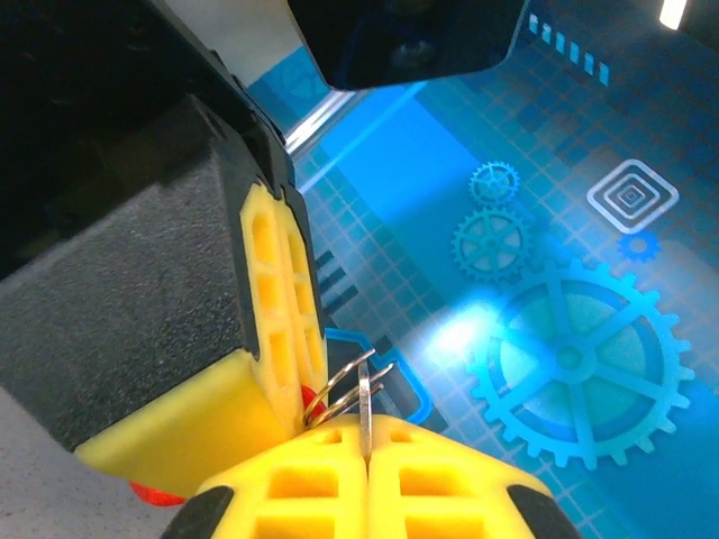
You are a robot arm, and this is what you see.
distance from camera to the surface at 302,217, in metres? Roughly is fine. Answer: About 0.12 metres from the camera.
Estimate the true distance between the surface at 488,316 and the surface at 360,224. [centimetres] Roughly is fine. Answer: About 28 centimetres apart.
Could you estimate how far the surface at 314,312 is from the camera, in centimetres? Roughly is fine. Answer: 11 centimetres or so.
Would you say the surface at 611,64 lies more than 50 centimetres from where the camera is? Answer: yes
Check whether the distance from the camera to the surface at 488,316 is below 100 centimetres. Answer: yes
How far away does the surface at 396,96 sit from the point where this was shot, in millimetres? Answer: The depth is 838 millimetres.
